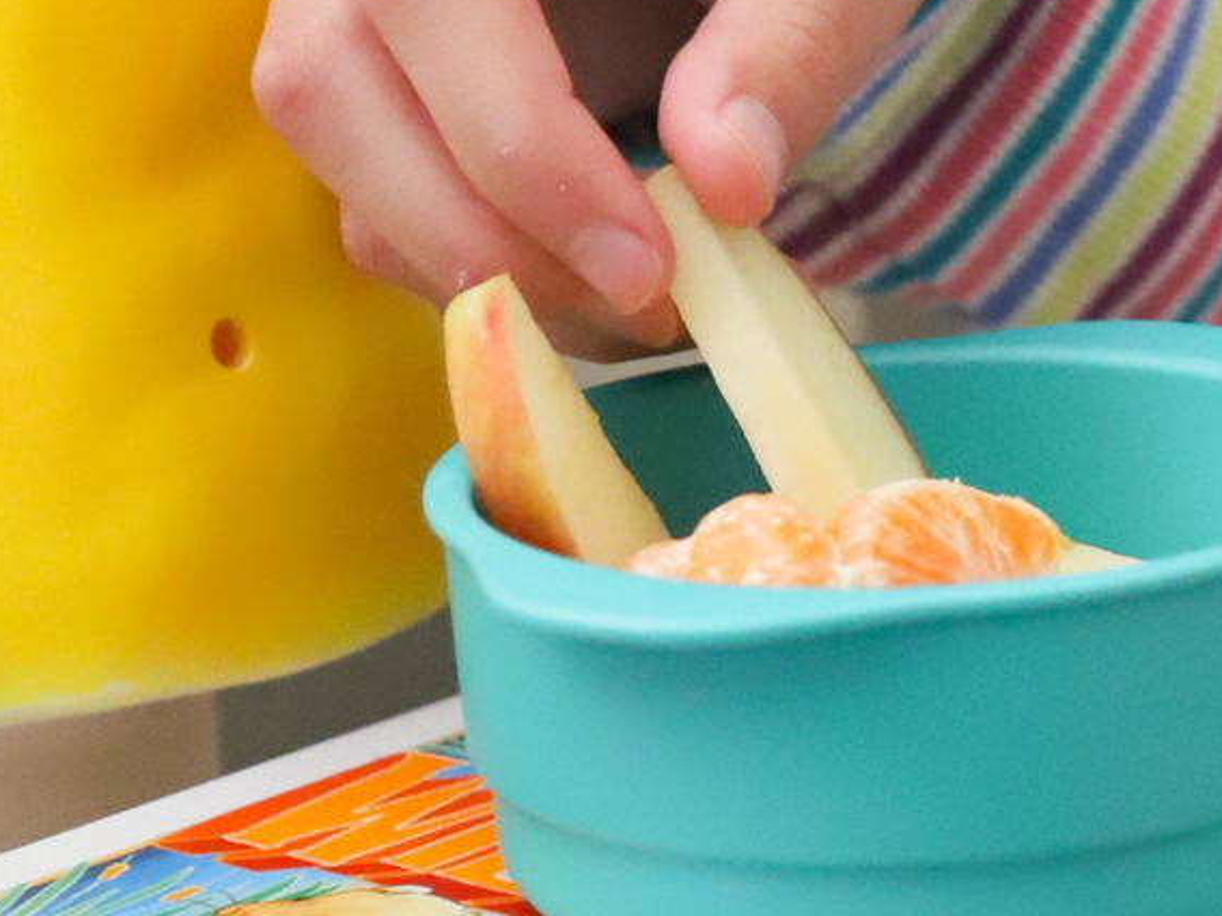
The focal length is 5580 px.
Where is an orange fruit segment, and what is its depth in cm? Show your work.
Position in the image: (940, 535)
Edges: (837, 539), (1061, 533)
Size in the image = √((1061 - 837)² + (539 - 533)²) = 224 px
Actual size ≈ 2.7 cm
Distance from the camera = focal length × actual size / size in the image = 5580 × 2.7 / 224 = 67.3 cm
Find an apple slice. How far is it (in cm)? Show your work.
Position in the image: (781, 363)
Edges: (658, 171), (865, 492)
Size in the image = √((865 - 658)² + (492 - 171)²) = 382 px
Actual size ≈ 4.9 cm
Distance from the camera = focal length × actual size / size in the image = 5580 × 4.9 / 382 = 71.6 cm
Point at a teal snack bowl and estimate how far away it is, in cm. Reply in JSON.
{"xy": [962, 686], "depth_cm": 64.4}
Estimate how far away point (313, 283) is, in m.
0.799
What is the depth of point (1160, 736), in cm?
65.2
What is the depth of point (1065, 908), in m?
0.655
